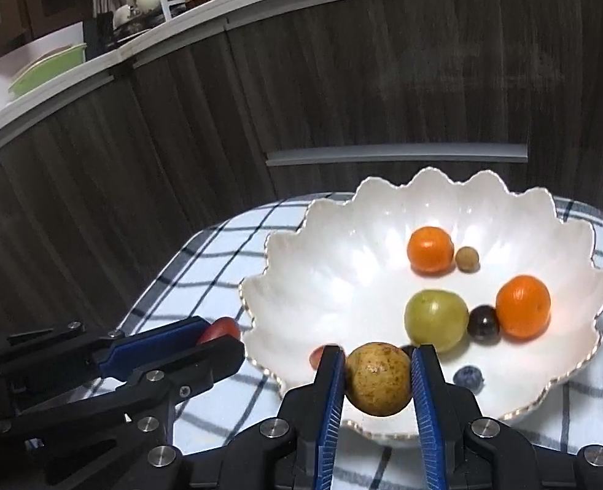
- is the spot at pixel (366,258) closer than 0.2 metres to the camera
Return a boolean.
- False
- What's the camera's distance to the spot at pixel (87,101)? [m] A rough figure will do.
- About 0.82 metres
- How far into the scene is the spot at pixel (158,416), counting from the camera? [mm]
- About 104 millimetres
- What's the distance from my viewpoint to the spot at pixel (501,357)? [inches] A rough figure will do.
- About 10 inches
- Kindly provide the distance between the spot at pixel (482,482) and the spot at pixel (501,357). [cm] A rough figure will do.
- About 22 centimetres
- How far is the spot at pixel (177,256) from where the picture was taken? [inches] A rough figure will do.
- About 19 inches
